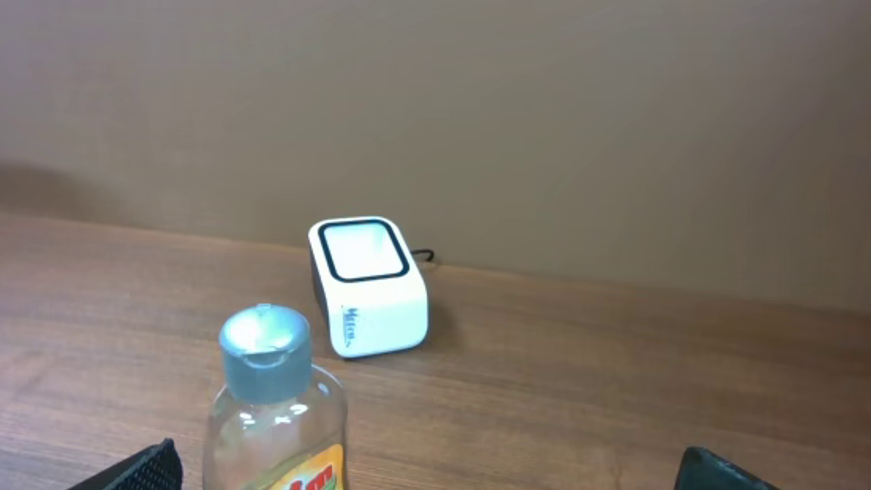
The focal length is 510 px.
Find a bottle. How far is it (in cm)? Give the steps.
Pixel: (272, 467)
Edge pixels: (206, 441), (343, 435)
Apparent size = √((343 - 206)² + (441 - 435)²) = 137 px
Physical size ≈ 5.2 cm
Distance = focal length · physical size / apparent size = 510 · 5.2 / 137 = 19.4 cm
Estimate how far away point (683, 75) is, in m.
0.503
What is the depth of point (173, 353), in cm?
44.4
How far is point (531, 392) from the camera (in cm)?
42.0
